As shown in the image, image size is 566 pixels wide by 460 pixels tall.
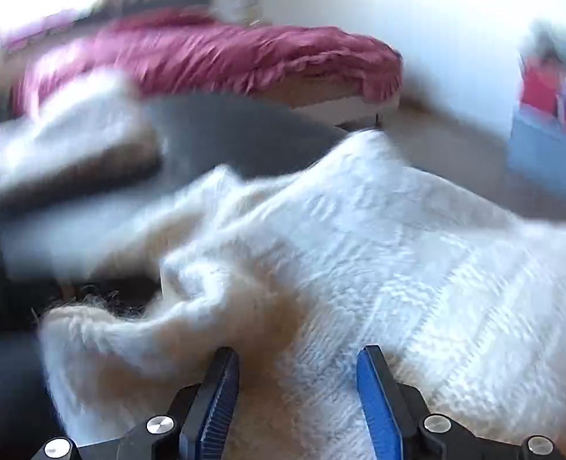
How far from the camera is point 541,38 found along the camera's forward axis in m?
1.221

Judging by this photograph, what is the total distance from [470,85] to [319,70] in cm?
124.8

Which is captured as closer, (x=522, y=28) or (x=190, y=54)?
(x=190, y=54)

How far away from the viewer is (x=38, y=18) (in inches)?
72.22

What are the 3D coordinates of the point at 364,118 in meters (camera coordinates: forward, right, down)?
(1.985, 0.469, -0.661)

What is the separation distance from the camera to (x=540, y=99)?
137.3cm

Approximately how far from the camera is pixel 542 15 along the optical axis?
1.396 metres

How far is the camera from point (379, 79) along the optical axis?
1711mm

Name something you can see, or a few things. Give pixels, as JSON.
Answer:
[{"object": "sweater", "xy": [416, 273]}]

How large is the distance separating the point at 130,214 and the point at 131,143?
5.76 inches

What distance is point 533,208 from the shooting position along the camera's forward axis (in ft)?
4.357

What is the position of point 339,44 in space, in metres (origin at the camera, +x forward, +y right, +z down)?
(1.569, 0.264, -0.915)

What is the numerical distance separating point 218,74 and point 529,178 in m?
1.582

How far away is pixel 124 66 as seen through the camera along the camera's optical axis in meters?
1.149

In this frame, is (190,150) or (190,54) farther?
(190,54)

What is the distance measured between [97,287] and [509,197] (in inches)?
66.45

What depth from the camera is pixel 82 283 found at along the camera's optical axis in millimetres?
150

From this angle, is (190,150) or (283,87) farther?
(283,87)
